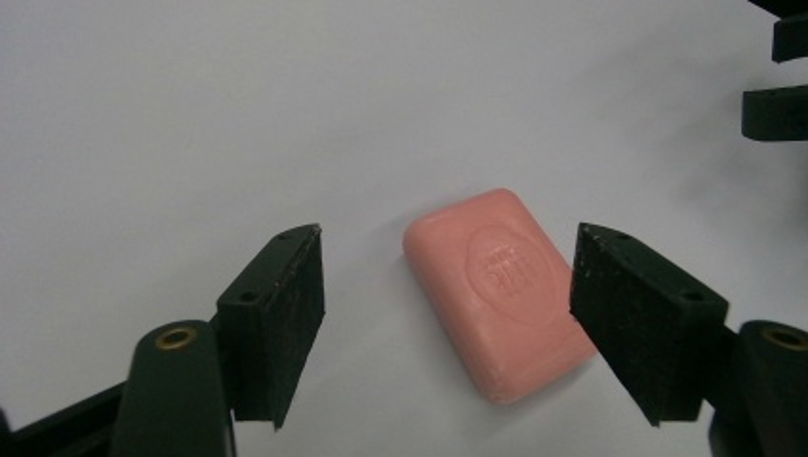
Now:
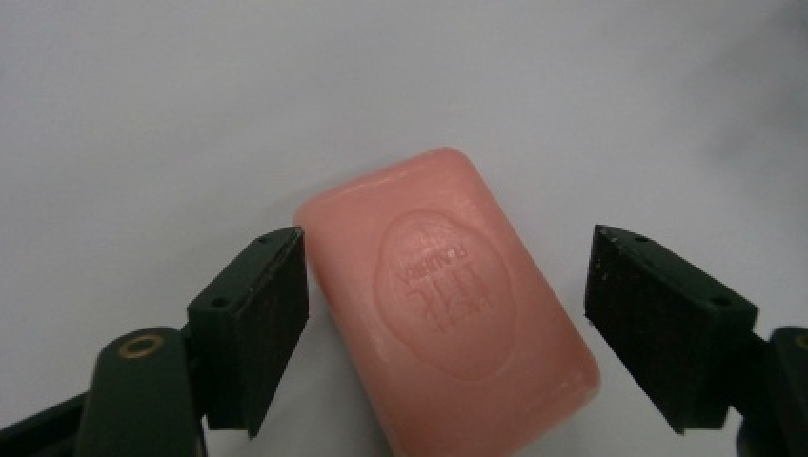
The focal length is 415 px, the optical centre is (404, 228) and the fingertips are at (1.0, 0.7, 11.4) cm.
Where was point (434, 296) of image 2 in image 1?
[504, 276]
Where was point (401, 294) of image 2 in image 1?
[483, 274]
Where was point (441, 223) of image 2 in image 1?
[504, 233]
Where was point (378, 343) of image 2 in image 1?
[471, 303]
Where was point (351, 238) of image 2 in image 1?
[448, 241]
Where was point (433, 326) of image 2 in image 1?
[505, 293]
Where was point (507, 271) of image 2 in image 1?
[547, 262]
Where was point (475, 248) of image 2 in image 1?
[526, 248]
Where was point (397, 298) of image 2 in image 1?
[480, 276]
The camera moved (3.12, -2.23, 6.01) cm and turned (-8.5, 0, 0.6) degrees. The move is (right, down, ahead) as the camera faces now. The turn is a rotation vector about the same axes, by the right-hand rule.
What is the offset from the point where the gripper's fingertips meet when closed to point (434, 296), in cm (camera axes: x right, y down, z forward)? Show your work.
In image 1: (504, 276)
Lens distortion: small
Corrected for the turn = (504, 276) rotated by (8.5, 0, -0.6) degrees = (504, 213)
Disparity in y = 213 − 296 = -83 px
Pixels from centre = 213 − 228 = -15 px
Depth = (focal length × move down − pixels from centre × move ahead) ÷ disparity = (415 × (-2.23) − (-15) × 6.01) ÷ (-83) = (-925.45 − (-90.15)) ÷ (-83) = -835.3 ÷ (-83) = 10.1 cm
Right of the camera = (x − centre x) × depth ÷ focal length = (434 − 404) × 10.1 ÷ 415 = 0.7 cm
Down from the camera = (y − centre y) × depth ÷ focal length = (296 − 228) × 10.1 ÷ 415 = 1.7 cm
From the fingertips = (right, down, depth) − fingertips = (0.7, 1.7, 10.1) − (1.0, 0.7, 11.4) = (-0.3, 1.0, -1.3) cm
Would the fingertips close on that exact spot? yes
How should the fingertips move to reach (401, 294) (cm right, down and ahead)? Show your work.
In image 1: (483, 274)
Lens distortion: small
Corrected for the turn = (483, 274) rotated by (8.5, 0, -0.6) degrees = (483, 211)
Disparity in y = 211 − 294 = -83 px
Pixels from centre = 211 − 228 = -17 px
Depth = (focal length × move down − pixels from centre × move ahead) ÷ disparity = (415 × (-2.23) − (-17) × 6.01) ÷ (-83) = (-925.45 − (-102.17)) ÷ (-83) = -823.28 ÷ (-83) = 9.9 cm
Right of the camera = (x − centre x) × depth ÷ focal length = (401 − 404) × 9.9 ÷ 415 = -0.1 cm
Down from the camera = (y − centre y) × depth ÷ focal length = (294 − 228) × 9.9 ÷ 415 = 1.6 cm
From the fingertips = (right, down, depth) − fingertips = (-0.1, 1.6, 9.9) − (1.0, 0.7, 11.4) = (-1.1, 0.9, -1.5) cm
Would the fingertips close on that exact spot? yes
